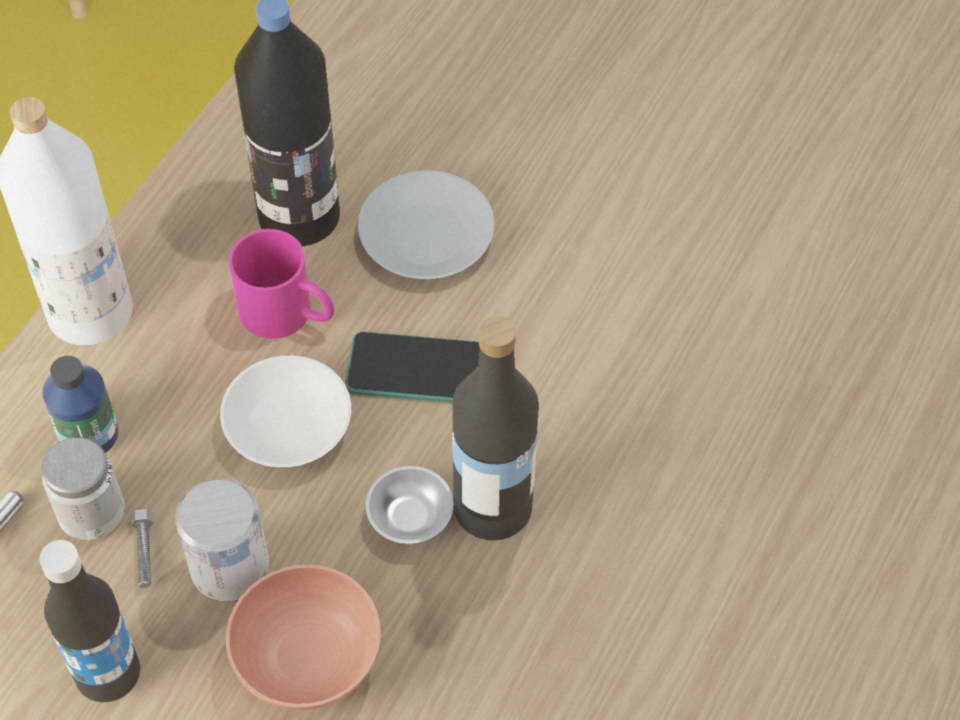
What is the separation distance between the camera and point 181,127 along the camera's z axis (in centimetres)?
307.4

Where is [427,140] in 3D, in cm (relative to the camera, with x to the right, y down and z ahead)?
(-5.8, -24.2, 196.5)

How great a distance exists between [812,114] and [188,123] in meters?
1.40

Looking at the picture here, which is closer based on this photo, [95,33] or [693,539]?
[693,539]

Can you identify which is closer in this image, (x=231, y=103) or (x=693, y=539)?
(x=693, y=539)

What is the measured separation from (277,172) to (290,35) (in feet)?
0.54

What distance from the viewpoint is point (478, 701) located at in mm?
1609

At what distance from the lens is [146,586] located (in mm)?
1661

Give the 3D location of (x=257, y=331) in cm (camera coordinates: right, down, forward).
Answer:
(-22.6, -2.9, 181.5)

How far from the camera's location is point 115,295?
5.841ft

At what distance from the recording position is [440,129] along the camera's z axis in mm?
1974

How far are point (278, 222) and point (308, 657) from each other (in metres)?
0.47

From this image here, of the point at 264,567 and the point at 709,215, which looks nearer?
the point at 264,567

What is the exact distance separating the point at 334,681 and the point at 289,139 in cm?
52.4

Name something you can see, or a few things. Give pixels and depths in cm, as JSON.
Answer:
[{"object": "bottle", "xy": [88, 626], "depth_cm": 148.5}]

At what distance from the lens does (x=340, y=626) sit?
5.382 ft

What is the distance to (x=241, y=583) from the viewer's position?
1.63 meters

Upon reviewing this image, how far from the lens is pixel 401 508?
171.1 centimetres
